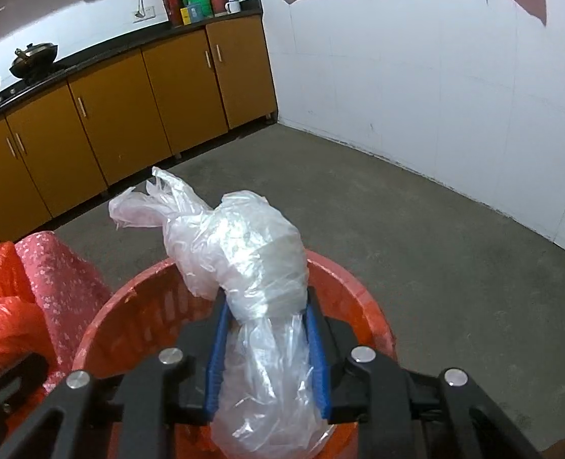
Determine whether the basket at column 127, row 311 is positioned at a distance of less than 10 cm from the camera.
=> no
The surface at column 344, row 71 further away than the surface at column 193, row 403?
=> yes
How far is the surface at column 133, row 377 from where the picture was taken?
=> Its depth is about 6.6 cm.
Say which is nearer to the lens: the surface at column 191, row 68 or the surface at column 195, row 235.
=> The surface at column 195, row 235, I think.
depth of the surface at column 84, row 316
=> Roughly 37.9 cm.
Distance of the surface at column 154, row 119 from the lens?
=> About 150.1 cm.
